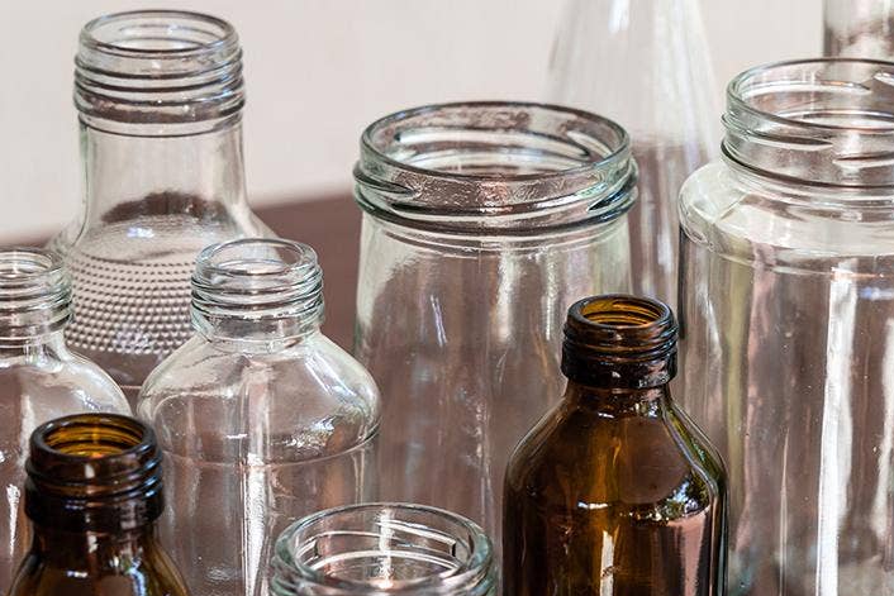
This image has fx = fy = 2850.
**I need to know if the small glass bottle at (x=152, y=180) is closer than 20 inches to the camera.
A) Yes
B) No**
B

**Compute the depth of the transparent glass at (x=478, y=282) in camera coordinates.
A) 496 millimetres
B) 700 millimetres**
B

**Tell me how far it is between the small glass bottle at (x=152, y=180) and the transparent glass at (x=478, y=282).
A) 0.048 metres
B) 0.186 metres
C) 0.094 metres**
C

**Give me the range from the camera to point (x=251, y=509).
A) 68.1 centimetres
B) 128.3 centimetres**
A

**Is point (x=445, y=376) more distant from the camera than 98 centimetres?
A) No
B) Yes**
A

